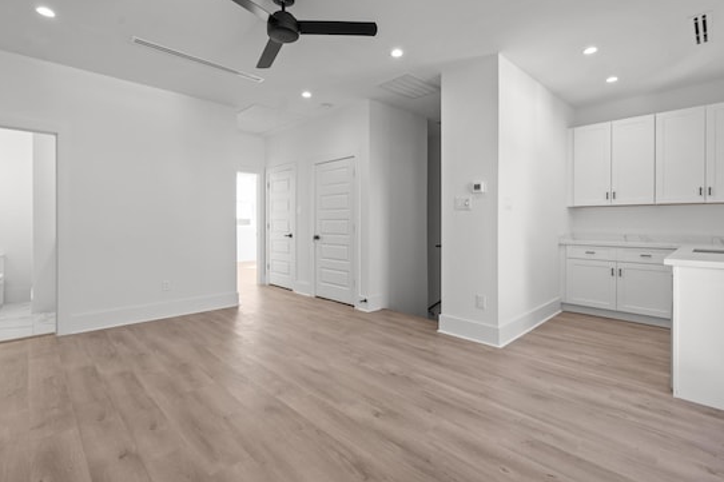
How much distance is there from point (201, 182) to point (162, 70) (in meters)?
1.46

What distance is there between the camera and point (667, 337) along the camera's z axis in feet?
12.2

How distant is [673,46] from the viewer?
126 inches

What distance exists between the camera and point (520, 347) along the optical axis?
3409 mm

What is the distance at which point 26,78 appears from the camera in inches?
136

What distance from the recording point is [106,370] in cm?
284

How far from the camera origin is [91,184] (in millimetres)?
3890

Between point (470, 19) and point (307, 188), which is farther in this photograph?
point (307, 188)

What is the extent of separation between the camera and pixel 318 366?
2927mm

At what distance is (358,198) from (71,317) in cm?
362

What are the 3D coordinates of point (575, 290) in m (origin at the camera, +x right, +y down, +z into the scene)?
(2.86, 0.66, 4.68)

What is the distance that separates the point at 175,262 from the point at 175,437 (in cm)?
303

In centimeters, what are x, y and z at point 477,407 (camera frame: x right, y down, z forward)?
(76, 109, 229)

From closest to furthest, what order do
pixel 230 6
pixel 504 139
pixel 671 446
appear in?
pixel 671 446 → pixel 230 6 → pixel 504 139

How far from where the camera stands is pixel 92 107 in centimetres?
385

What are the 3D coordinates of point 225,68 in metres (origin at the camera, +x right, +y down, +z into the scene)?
(-1.48, -1.87, 3.69)

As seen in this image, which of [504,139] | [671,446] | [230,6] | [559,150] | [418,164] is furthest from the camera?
[418,164]

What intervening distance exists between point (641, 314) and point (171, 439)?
4.95 m

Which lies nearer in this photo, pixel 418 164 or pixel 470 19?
pixel 470 19

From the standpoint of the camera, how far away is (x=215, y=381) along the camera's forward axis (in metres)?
2.65

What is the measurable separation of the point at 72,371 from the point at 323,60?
3577 mm

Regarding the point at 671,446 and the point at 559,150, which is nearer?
the point at 671,446

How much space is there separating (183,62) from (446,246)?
3400 millimetres
